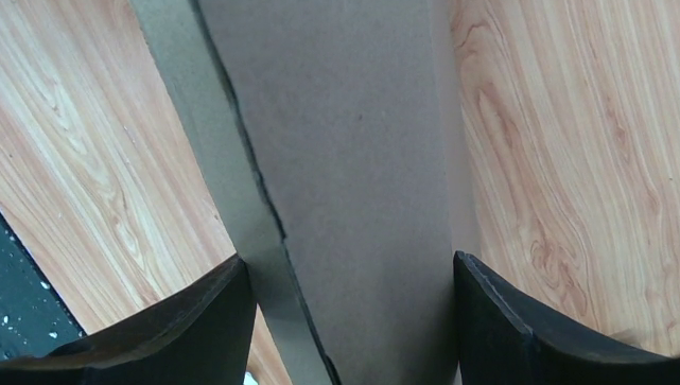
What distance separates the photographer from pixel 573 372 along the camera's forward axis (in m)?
0.06

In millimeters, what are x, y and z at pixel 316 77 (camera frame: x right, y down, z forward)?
(-5, -25, 100)

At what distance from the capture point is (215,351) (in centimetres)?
10.8

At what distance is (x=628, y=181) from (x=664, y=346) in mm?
157

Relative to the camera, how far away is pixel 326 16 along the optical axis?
0.10 meters

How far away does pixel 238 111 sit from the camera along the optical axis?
0.10m

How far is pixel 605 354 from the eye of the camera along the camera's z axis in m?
0.06

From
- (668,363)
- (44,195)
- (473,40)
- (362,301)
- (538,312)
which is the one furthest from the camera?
(44,195)

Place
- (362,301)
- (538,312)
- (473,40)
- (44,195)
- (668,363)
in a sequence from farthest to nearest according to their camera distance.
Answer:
1. (44,195)
2. (473,40)
3. (362,301)
4. (538,312)
5. (668,363)

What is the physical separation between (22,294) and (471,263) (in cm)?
37.3

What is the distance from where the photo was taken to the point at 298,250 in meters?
0.11

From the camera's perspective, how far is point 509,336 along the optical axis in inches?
3.46

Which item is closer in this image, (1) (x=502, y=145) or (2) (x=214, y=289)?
(2) (x=214, y=289)

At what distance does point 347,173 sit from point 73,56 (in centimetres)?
28.8

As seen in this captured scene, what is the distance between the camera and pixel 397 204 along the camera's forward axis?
0.12 metres

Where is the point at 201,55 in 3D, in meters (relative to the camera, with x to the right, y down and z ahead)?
(-0.028, -0.028, 0.094)

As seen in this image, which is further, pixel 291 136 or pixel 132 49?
pixel 132 49

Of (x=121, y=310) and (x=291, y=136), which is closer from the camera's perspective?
(x=291, y=136)

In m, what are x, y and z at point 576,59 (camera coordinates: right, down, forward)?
(0.165, -0.092, 0.314)

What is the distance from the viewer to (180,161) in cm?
33.3

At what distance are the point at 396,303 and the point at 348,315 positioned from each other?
1.4 cm

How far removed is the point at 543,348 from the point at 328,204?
55 millimetres

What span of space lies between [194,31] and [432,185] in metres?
0.07
